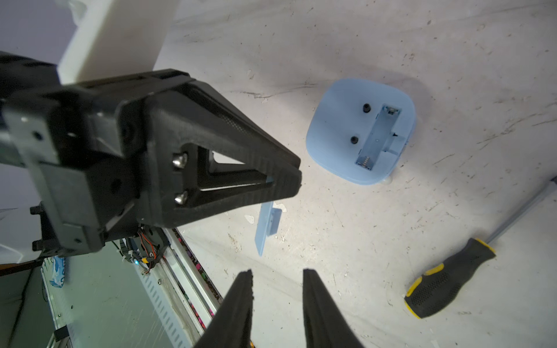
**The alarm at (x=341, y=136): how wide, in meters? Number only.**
0.090

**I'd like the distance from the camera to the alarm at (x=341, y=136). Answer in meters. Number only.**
0.197

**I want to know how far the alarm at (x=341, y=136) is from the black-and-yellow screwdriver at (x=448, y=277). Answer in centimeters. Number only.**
14.7

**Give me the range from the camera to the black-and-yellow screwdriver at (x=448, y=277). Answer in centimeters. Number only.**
16.8

